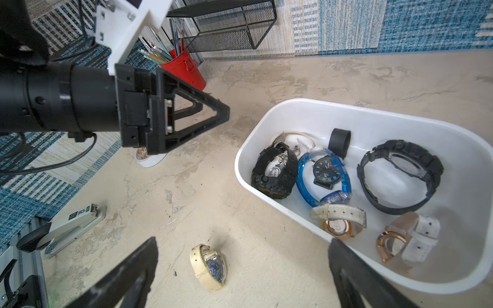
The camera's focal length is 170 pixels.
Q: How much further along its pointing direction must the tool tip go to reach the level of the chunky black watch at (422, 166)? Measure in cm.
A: 10.0 centimeters
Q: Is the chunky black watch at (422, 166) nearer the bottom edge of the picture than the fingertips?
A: no
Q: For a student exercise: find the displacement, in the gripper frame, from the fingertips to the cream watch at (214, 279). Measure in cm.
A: left 3.7 centimeters / down 14.3 centimeters / forward 6.6 centimeters
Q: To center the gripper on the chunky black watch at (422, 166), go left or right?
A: right
